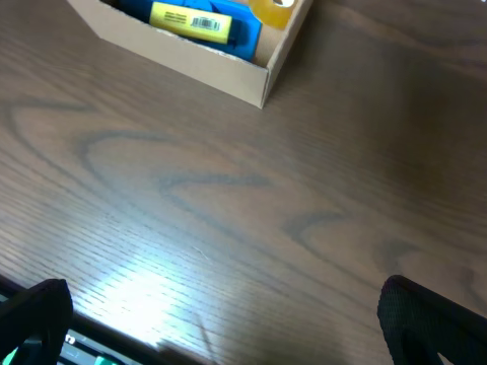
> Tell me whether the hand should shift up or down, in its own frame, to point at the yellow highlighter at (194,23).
You'd move up.
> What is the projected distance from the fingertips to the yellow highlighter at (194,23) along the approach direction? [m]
Still 0.265 meters.
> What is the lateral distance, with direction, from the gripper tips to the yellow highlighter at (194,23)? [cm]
2.7 centimeters left or so.
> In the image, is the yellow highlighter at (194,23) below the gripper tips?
No.
